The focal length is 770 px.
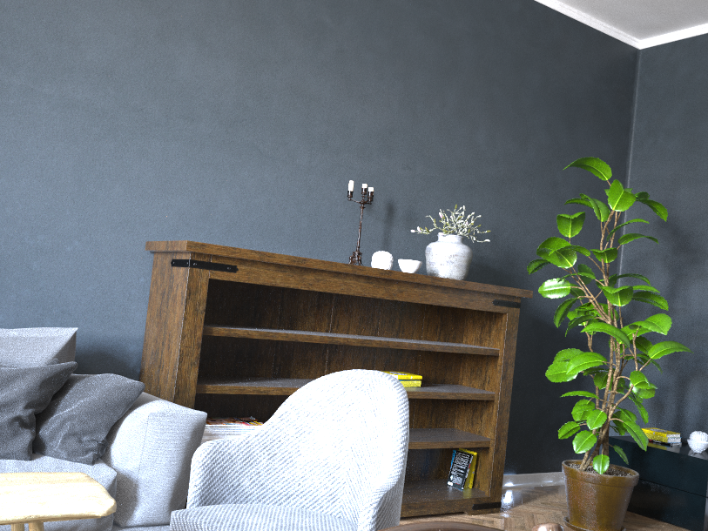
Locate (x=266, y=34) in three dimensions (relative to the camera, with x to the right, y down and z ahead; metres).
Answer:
(-0.41, -1.08, 3.65)

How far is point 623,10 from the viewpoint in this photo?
4.78m

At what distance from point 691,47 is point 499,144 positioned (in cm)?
155

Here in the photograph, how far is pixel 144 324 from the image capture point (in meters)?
3.35

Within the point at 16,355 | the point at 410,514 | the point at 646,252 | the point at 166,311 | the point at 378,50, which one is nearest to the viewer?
the point at 16,355

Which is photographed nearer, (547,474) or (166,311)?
(166,311)

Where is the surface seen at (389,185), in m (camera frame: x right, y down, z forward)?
(0.19, -0.42, 4.07)

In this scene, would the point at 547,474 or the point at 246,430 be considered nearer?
the point at 246,430

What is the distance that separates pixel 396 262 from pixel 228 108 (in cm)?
120

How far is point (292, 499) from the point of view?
2.19 meters

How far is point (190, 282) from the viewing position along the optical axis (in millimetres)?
3012

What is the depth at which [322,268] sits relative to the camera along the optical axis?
3.29 metres

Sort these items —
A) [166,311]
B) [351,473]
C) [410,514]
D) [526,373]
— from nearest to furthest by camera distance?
[351,473], [166,311], [410,514], [526,373]

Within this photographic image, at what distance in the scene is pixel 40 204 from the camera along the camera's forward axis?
3.11 m

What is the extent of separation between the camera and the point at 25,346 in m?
2.77

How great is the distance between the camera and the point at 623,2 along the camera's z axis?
4.66m

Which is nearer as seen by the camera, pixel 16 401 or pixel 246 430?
pixel 16 401

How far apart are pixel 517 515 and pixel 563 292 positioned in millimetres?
1213

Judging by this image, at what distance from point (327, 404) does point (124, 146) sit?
65.5 inches

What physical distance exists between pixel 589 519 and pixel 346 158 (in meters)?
2.15

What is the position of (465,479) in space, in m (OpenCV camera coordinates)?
(0.58, 1.12, 4.01)

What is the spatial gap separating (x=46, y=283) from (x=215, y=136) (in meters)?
0.97

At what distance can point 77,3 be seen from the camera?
317 cm
